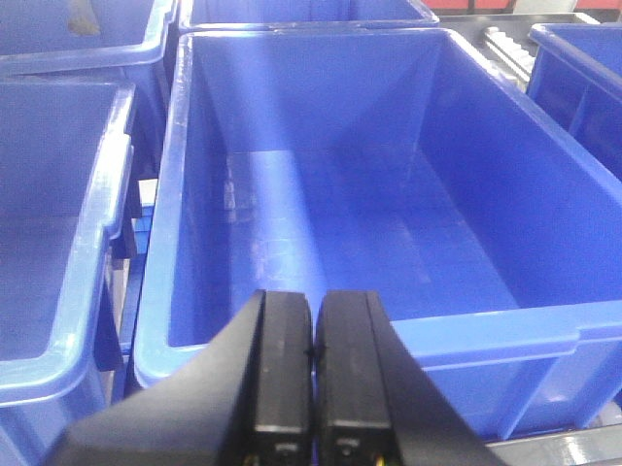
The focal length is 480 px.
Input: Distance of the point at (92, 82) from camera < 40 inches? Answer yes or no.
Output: yes
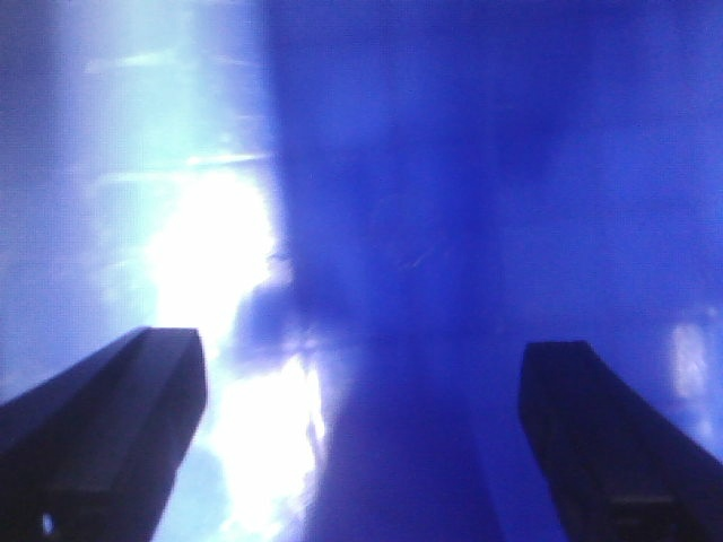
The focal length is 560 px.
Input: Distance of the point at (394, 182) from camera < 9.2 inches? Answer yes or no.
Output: yes
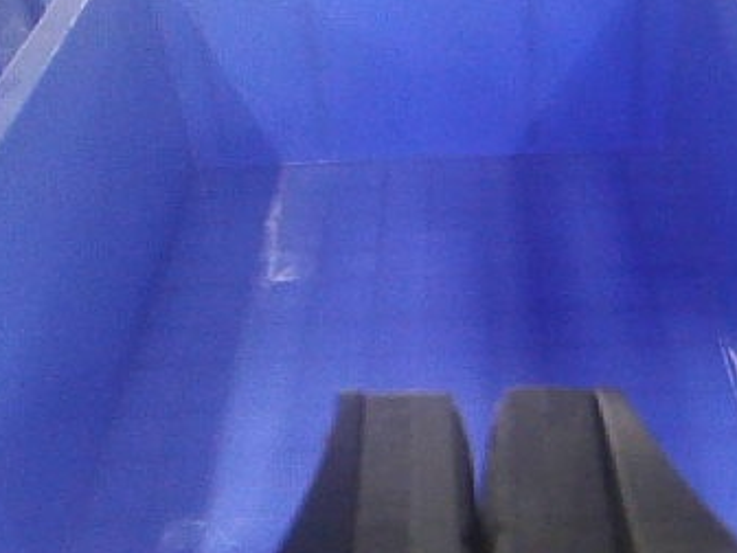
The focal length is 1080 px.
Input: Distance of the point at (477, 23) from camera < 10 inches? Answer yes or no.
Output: no
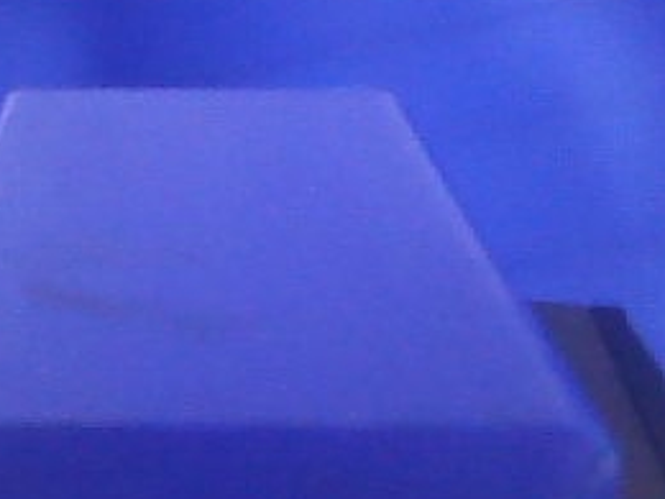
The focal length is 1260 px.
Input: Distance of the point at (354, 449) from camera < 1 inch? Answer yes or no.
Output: no
